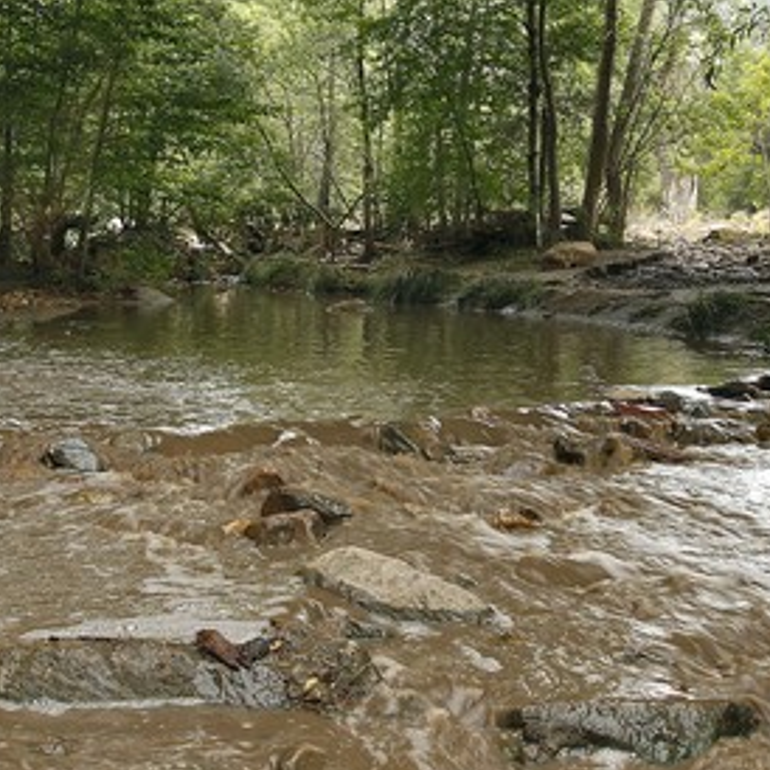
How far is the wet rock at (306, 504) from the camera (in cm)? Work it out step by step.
Endpoints: (261, 501), (353, 515)
Real size ≈ 38.7 cm
Apparent size = √((353 − 261)² + (515 − 501)²) = 93 px
Focal length ≈ 1050 px
Depth = focal length × real size / apparent size = 1050 × 38.7 / 93 = 436.9 cm
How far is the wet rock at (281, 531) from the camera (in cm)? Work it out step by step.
Endpoints: (231, 534), (323, 523)
Real size ≈ 36.3 cm
Apparent size = √((323 − 231)² + (534 − 523)²) = 93 px
Depth = focal length × real size / apparent size = 1050 × 36.3 / 93 = 409.8 cm
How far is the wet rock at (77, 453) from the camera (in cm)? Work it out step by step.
Endpoints: (41, 457), (103, 464)
Real size ≈ 30.5 cm
Apparent size = √((103 − 41)² + (464 − 457)²) = 62 px
Depth = focal length × real size / apparent size = 1050 × 30.5 / 62 = 516.5 cm
